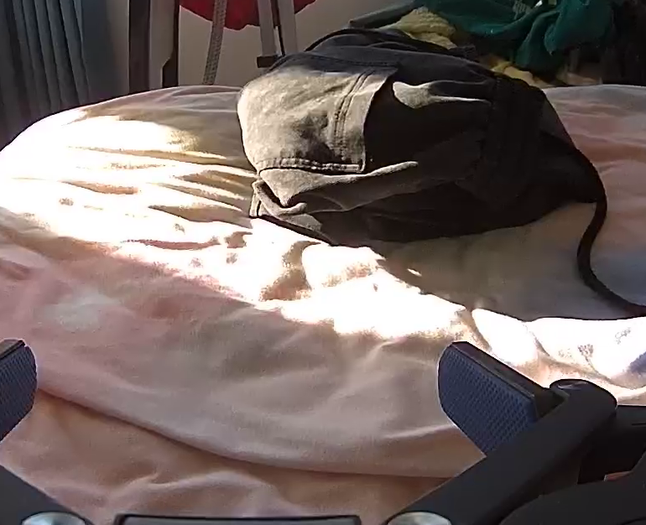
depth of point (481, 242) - 50.3 cm.
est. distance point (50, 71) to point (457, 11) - 119.8 cm.
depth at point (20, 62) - 169.2 cm.
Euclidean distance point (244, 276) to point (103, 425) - 17.8 cm.
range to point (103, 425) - 31.6 cm.
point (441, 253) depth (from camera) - 49.3 cm.
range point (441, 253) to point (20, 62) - 168.7 cm.
